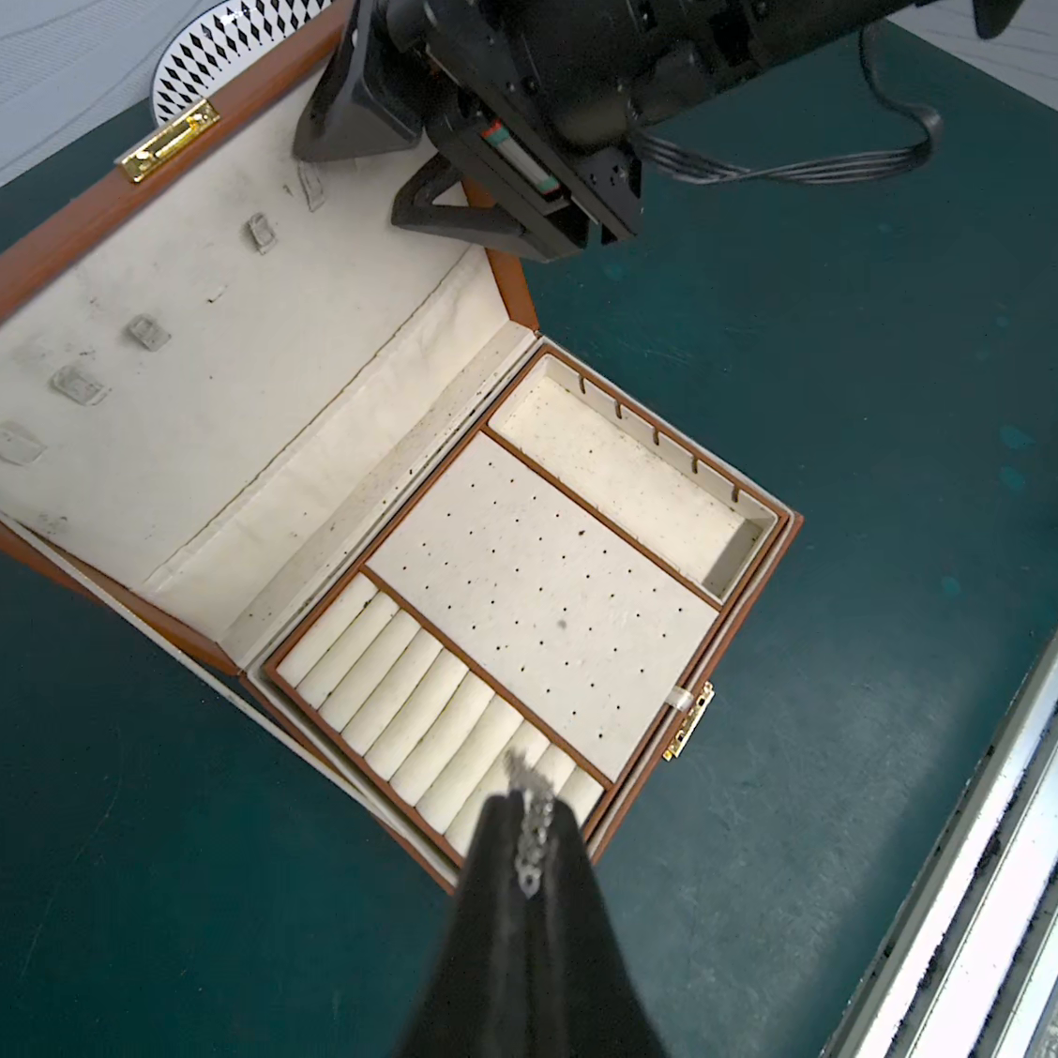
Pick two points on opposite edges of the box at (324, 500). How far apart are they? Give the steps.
Real span: about 27.9 cm
Edge pixels: (69, 205), (613, 833)
Apparent span = sqrt((613 - 69)^2 + (833 - 205)^2) = 831 px
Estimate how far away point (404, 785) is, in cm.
26.9
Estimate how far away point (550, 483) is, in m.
0.322
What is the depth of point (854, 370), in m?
0.422
